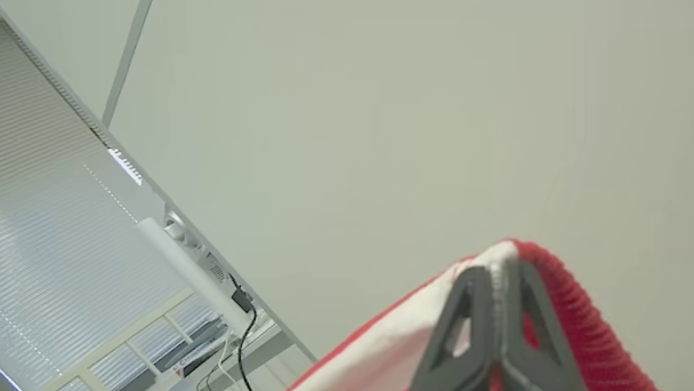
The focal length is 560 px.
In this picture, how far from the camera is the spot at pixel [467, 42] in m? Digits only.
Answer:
0.581
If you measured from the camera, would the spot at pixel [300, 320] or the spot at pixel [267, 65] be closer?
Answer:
spot at pixel [267, 65]
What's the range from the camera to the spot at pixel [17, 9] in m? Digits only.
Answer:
1.120
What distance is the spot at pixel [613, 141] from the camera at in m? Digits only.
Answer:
0.519
